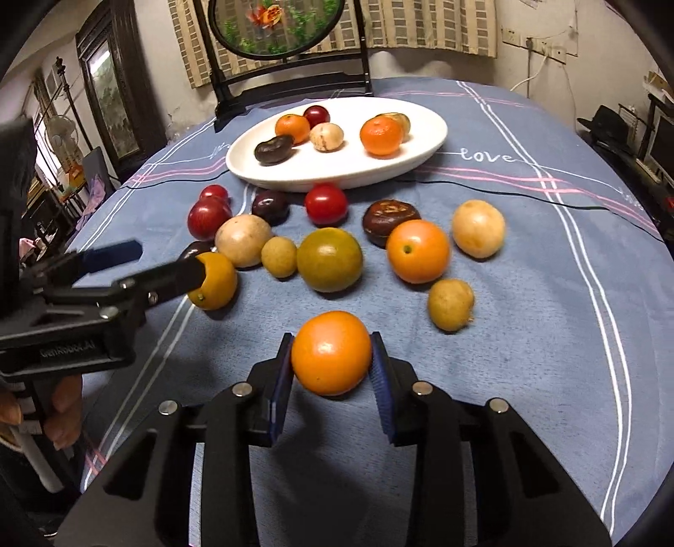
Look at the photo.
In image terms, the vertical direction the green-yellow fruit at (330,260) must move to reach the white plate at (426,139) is up.
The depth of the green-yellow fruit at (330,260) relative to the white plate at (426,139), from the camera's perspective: closer.
